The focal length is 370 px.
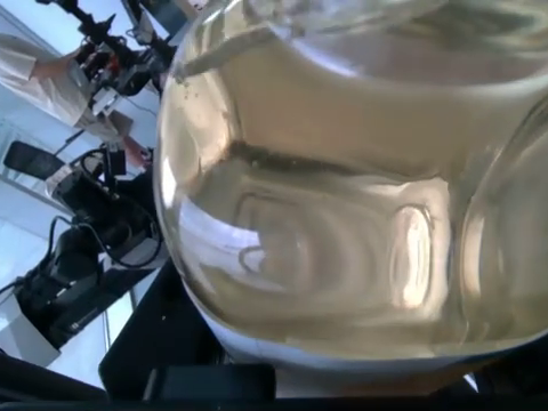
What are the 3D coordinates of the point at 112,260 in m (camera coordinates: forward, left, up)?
(0.526, 0.219, -0.075)

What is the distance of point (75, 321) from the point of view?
0.550 metres

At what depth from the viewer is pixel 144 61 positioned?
1.677 m

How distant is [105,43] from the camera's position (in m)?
1.754

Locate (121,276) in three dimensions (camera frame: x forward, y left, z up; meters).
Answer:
(0.540, 0.213, -0.100)

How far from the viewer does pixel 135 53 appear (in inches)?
68.17

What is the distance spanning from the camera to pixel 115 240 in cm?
52.0

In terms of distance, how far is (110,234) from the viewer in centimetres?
51.8

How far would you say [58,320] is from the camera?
1.804 feet

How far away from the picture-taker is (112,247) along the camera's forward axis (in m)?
0.521

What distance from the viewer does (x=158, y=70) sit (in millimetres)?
1672

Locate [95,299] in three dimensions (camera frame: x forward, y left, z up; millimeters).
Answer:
(544, 250, -133)
